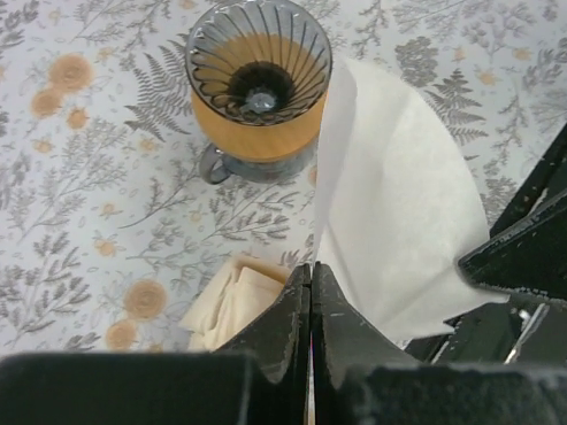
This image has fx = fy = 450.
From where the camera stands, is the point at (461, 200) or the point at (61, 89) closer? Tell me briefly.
The point at (461, 200) is closer.
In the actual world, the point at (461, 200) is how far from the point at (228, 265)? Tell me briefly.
Roughly 21.4 centimeters.
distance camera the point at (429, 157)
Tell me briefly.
I'd say 17.3 centimeters.
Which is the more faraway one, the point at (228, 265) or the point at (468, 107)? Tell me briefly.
The point at (468, 107) is farther.
